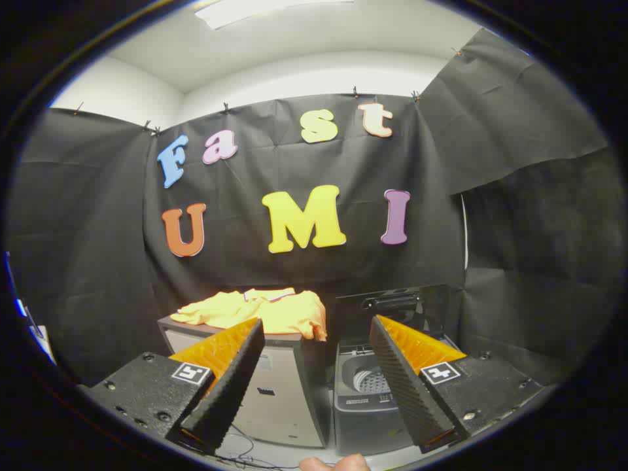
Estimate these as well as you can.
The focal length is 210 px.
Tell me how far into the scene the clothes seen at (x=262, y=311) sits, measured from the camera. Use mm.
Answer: 486 mm
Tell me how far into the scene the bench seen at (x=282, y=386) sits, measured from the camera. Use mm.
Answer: 350 mm
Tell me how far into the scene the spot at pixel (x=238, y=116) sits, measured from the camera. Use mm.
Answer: 930 mm
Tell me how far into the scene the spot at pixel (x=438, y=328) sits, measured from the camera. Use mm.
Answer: 525 mm
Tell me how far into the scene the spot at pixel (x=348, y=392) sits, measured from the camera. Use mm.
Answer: 378 mm
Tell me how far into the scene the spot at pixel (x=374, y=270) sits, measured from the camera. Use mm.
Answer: 939 mm
